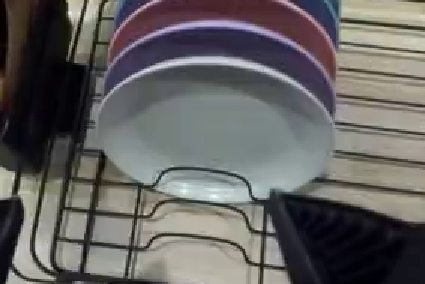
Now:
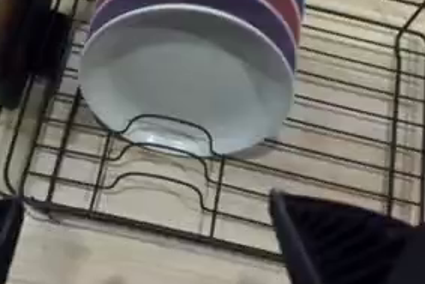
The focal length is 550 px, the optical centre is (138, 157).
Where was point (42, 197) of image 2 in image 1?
[75, 266]
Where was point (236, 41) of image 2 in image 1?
[263, 86]
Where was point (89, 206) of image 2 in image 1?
[124, 273]
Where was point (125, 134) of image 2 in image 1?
[157, 187]
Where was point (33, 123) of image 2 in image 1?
[60, 183]
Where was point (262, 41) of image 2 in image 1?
[291, 83]
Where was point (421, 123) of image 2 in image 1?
out of view
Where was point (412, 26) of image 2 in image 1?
out of view
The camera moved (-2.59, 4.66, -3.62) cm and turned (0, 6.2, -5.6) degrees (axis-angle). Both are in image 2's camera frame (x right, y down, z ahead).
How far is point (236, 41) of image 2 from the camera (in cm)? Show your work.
Same point in image 1: (263, 86)
Lens distortion: small
Without the rotation = (263, 86) rotated by (0, -6.2, 5.6) degrees = (208, 97)
Shift in y = 97 − 41 = 56 px
Pixels from centre = 97 − 157 = -60 px
Depth = (focal length × move down − pixels from centre × move ahead) / shift = (550 × 4.66 − (-60) × (-3.62)) / 56 = (2563 − 217.2) / 56 = 2345.8 / 56 = 41.9 cm
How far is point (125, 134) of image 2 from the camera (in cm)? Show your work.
Same point in image 1: (157, 187)
Lens distortion: small
Without the rotation = (157, 187) rotated by (0, -6.2, 5.6) degrees = (94, 186)
Shift in y = 186 − 134 = 52 px
Pixels from centre = 186 − 157 = 29 px
Depth = (focal length × move down − pixels from centre × move ahead) / shift = (550 × 4.66 − 29 × (-3.62)) / 52 = (2563 − (-104.98)) / 52 = 2667.98 / 52 = 51.3 cm
